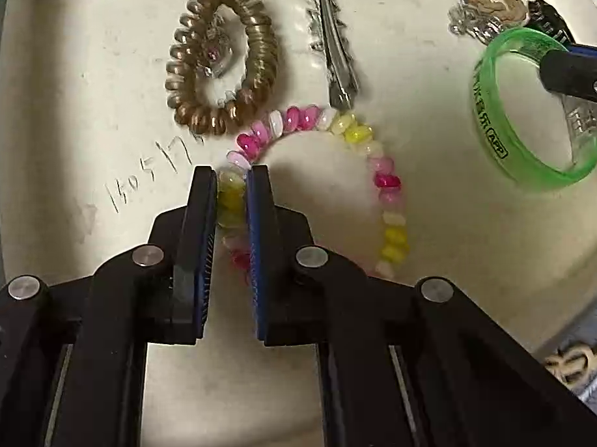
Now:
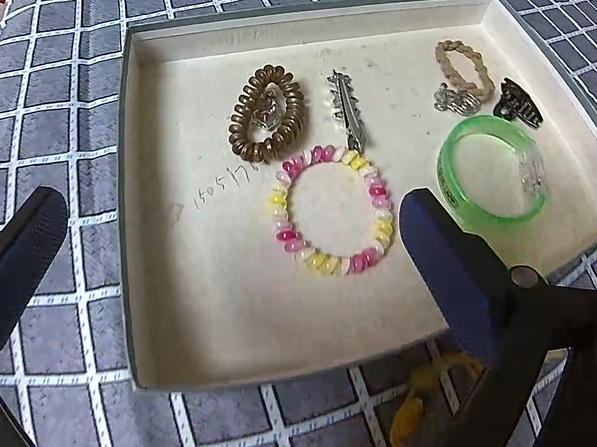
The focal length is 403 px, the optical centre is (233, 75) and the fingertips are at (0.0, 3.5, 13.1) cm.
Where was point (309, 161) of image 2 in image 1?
[280, 130]
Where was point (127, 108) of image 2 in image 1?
[5, 58]
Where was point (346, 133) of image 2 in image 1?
[328, 76]
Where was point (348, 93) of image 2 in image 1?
[332, 15]
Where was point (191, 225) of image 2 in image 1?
[108, 239]
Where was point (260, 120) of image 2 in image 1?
[210, 68]
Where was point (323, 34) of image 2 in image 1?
out of view
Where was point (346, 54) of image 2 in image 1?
out of view
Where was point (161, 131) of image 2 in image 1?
[64, 90]
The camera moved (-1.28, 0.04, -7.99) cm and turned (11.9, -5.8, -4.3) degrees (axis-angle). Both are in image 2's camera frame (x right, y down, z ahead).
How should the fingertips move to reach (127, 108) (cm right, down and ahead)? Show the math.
Match in image 1: (5, 58)
Lens distortion: too large to triangulate
Depth by eye ≈ 21.5 cm
Right of the camera ≈ -5.8 cm
Down from the camera ≈ 1.8 cm
Offset = (right, down, depth) − fingertips = (-5.8, 1.8, 21.5) − (0.0, 3.5, 13.1) = (-5.8, -1.7, 8.4) cm
Between the fingers? no
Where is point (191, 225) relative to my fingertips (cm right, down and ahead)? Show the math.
Match in image 1: (108, 239)
Lens distortion: large, but it has little effect on this depth
Corrected for the turn = (108, 239) rotated by (-11.9, 5.8, 4.3) degrees = (124, 331)
Shift in y = 331 − 225 = 106 px
Pixels from centre = 331 − 75 = 256 px
Depth = (focal length × move down − pixels from centre × move ahead) / shift = (403 × 0.04 − 256 × (-7.99)) / 106 = (16.12 − (-2045.44)) / 106 = 2061.56 / 106 = 19.4 cm
Right of the camera ≈ -2.1 cm
Down from the camera ≈ 7.7 cm
Offset = (right, down, depth) − fingertips = (-2.1, 7.7, 19.4) − (0.0, 3.5, 13.1) = (-2.1, 4.2, 6.3) cm
Between the fingers? no
